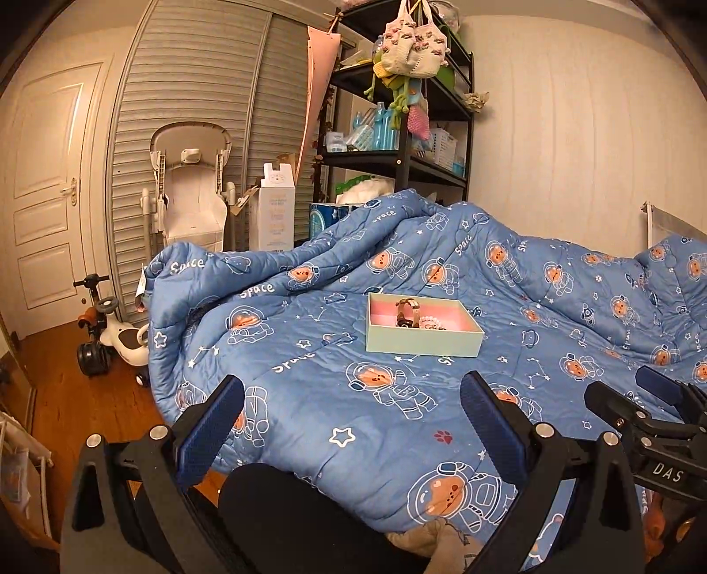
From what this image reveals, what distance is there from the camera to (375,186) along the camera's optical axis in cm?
102.7

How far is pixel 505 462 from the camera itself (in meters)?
0.065

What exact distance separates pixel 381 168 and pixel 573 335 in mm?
1013

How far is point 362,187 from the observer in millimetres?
1037

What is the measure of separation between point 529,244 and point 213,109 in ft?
5.687

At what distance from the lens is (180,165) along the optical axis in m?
1.094

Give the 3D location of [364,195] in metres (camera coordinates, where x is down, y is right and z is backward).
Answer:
(-0.399, 0.046, -1.014)

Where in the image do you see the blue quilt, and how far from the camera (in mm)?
(354, 398), 317 mm

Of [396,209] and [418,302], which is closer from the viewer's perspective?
[418,302]

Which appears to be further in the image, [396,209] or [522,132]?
[522,132]

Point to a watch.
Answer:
[408, 311]

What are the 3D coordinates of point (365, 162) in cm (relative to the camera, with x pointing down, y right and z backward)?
(-55.9, 5.1, -102.4)

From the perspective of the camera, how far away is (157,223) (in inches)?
42.62

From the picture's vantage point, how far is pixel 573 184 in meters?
1.022

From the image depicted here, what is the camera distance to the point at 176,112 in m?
1.006

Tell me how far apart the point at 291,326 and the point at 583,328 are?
2.414ft

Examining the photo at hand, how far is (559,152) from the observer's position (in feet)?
3.349

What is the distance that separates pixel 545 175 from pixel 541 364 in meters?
1.299

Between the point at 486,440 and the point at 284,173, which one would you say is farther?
the point at 284,173
